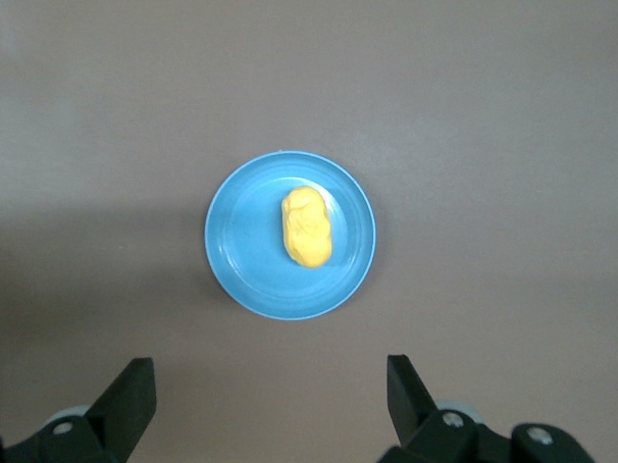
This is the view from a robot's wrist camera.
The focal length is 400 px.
[request] After going 20 centimetres forward, am I still short of the lumpy yellow-orange potato at x=307, y=223?
[reply] yes
[request] Shift the hand to face the lumpy yellow-orange potato at x=307, y=223: how much over and up or down (centimeters)?
[reply] right: 2.4 centimetres / up: 2.5 centimetres
[request] Is the arm lined up on the blue plate at x=252, y=266, give or take 4 centimetres?
[reply] no
[request] How far does the hand have to reach forward to get level with the blue plate at x=252, y=266 (centimeters)?
[reply] 30.9 centimetres
